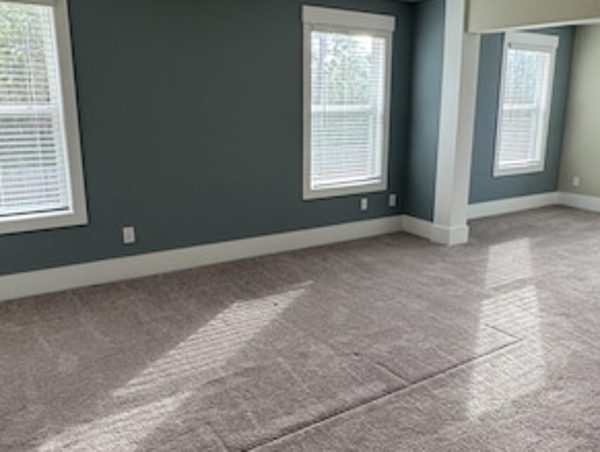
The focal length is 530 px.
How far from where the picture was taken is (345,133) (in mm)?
5174

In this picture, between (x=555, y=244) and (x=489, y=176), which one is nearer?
(x=555, y=244)

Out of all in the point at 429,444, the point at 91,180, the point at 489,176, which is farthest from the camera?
the point at 489,176

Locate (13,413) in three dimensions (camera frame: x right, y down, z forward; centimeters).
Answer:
(-131, 87, 252)

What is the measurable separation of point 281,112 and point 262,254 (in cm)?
129

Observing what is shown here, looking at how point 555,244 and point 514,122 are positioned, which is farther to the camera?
point 514,122

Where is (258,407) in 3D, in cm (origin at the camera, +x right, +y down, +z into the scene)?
(-19, 86, 252)

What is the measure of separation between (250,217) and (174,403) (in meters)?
2.39

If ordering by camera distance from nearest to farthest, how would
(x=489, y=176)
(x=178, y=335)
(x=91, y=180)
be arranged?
(x=178, y=335) < (x=91, y=180) < (x=489, y=176)

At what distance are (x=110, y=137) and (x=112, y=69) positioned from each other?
49 centimetres

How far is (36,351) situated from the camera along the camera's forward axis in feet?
10.1

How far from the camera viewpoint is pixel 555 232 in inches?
223

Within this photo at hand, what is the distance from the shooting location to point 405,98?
5.42 meters

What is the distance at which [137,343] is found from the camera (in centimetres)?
318

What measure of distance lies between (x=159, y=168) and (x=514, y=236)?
3667 mm

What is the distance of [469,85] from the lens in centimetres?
492

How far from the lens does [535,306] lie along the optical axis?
145 inches

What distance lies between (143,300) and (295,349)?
1332 mm

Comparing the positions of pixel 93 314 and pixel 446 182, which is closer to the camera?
pixel 93 314

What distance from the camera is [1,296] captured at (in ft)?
12.5

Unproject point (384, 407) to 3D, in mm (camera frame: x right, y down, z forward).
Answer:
(411, 862, 2501)

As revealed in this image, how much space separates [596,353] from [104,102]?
365 cm

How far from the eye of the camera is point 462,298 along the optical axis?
384cm
